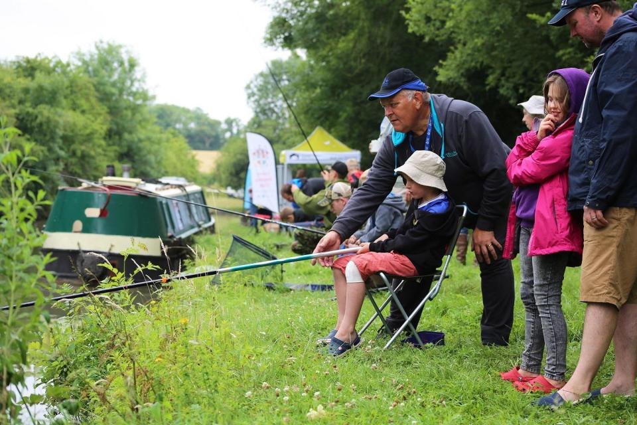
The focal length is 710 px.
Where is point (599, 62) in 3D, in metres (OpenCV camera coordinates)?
(1.42, -0.76, 3.61)

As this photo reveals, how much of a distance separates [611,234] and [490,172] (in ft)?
4.67

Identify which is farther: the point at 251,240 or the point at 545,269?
the point at 251,240

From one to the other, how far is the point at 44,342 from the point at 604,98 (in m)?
4.01

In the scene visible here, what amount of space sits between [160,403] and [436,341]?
2.21m

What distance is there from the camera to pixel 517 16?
14953mm

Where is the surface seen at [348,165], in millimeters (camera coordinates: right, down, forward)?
(507, -814, 12203)

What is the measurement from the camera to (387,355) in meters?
4.79

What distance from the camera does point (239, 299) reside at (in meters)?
7.91

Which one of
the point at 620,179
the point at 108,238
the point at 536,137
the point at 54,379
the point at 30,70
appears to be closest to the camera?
the point at 620,179

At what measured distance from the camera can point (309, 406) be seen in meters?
3.84

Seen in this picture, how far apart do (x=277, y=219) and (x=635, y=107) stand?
1383 centimetres

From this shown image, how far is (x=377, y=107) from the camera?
25500 mm

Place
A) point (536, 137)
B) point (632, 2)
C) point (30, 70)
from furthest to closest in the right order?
1. point (30, 70)
2. point (632, 2)
3. point (536, 137)

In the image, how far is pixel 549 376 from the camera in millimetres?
4016

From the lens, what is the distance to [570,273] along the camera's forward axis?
866cm

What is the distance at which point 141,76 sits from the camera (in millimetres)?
60500

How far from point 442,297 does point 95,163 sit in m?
40.5

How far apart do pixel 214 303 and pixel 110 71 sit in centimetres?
5796

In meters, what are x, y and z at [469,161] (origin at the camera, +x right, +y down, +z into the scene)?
(1.06, -0.35, 4.97)

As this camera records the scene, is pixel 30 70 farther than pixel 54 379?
Yes

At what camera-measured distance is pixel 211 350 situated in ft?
13.8

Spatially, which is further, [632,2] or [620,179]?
[632,2]
